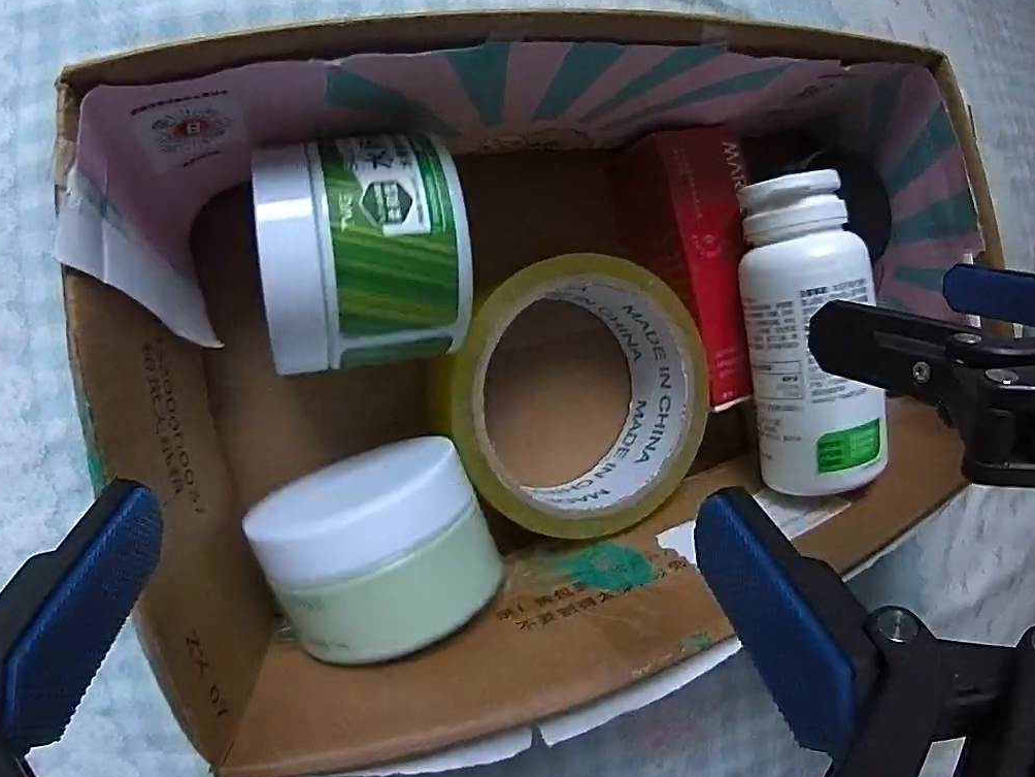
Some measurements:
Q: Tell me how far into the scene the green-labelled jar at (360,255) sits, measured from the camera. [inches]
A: around 6.3 in
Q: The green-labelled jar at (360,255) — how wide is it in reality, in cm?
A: around 5.5 cm
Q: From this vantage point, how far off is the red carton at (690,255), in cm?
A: around 21.6 cm
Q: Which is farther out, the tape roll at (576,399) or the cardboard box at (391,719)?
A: the tape roll
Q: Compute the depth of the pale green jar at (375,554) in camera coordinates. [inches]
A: around 6.2 in
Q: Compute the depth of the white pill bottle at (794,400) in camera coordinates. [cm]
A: around 18.7 cm
